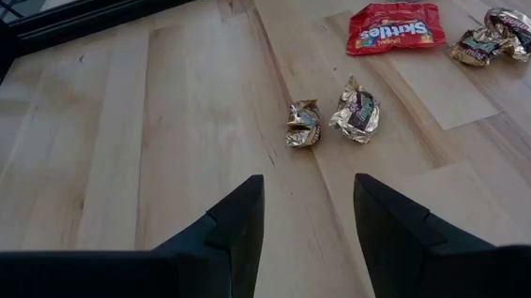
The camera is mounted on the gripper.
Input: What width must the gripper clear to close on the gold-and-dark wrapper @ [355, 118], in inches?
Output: 1.2in.
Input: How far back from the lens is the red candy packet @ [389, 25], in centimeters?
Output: 27.9cm.
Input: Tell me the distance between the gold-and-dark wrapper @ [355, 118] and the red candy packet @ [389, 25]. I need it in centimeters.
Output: 12.0cm.
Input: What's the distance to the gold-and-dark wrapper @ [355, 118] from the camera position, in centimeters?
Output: 21.6cm.
